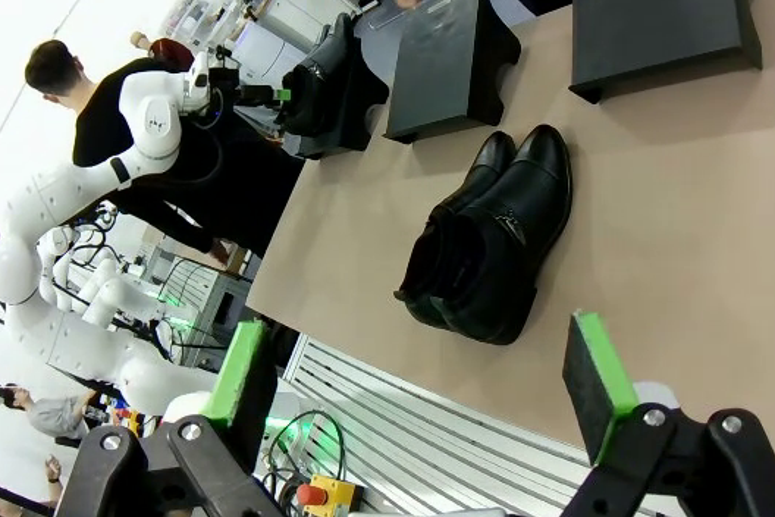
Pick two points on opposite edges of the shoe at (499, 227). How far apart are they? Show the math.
Actual size: about 10.9 cm
Edge pixels: (459, 211), (549, 248)
Size in pixels = sqrt((549 - 459)^2 + (248 - 211)^2) = 97 px
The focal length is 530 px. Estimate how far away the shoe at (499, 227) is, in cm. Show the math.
Distance = focal length * actual size / size in pixels = 530 * 10.9 / 97 = 59.6 cm
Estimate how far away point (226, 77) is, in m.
1.027
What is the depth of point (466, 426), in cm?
72.8
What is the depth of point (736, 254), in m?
0.401
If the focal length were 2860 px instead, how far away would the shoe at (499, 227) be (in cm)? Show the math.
Distance = focal length * actual size / size in pixels = 2860 * 10.9 / 97 = 321.4 cm
